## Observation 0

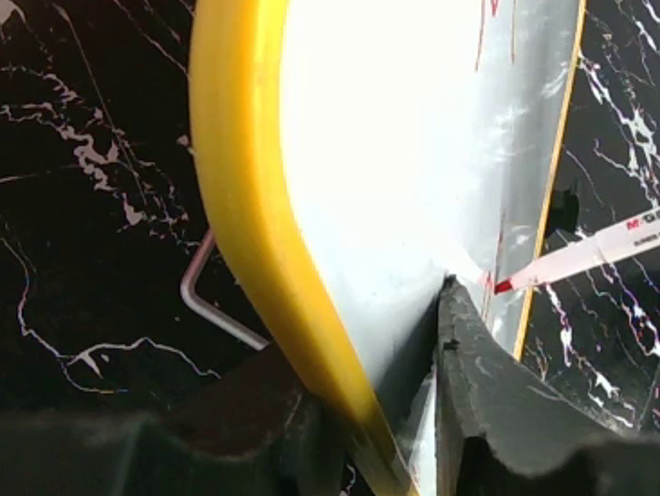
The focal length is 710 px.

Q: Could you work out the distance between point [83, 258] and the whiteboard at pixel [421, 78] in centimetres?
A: 16.1 cm
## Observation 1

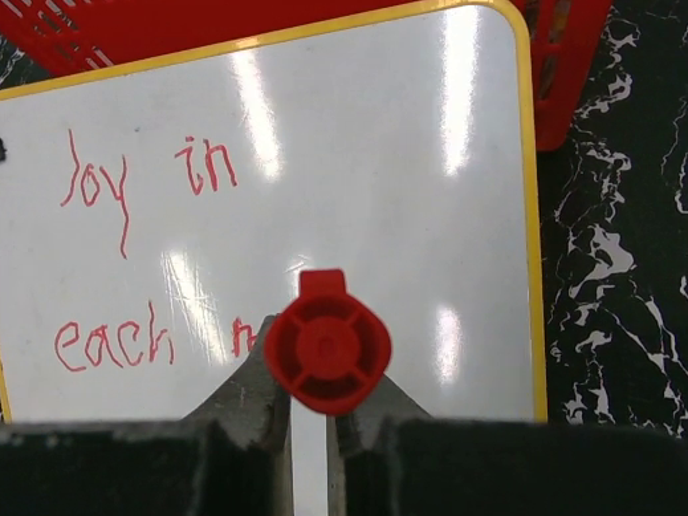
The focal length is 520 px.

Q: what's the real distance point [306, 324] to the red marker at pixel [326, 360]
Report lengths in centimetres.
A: 0.5 cm
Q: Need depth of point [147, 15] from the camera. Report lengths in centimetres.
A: 32.6 cm
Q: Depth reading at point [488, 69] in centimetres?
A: 24.0 cm
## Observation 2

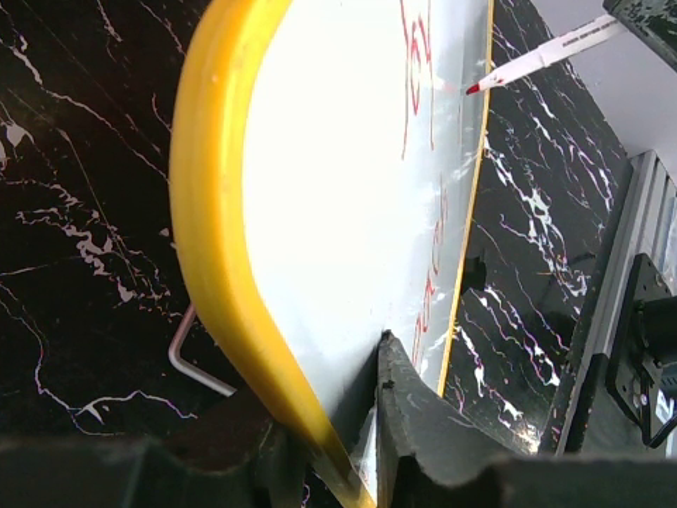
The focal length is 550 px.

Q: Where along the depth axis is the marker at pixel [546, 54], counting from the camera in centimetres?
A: 25.0 cm
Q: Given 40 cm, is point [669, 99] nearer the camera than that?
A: nope
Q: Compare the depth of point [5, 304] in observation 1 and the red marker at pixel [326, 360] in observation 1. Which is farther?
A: point [5, 304] in observation 1
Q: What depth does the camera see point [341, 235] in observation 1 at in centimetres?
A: 26.7 cm
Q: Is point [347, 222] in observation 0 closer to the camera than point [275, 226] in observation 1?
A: yep
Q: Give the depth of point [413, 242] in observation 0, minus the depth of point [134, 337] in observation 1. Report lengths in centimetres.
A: -18.4 cm
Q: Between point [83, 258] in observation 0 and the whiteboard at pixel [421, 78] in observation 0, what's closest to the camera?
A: the whiteboard at pixel [421, 78] in observation 0
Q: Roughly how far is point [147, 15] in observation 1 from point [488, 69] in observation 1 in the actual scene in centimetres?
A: 22.1 cm
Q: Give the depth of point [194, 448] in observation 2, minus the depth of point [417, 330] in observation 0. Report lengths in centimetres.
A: -5.0 cm
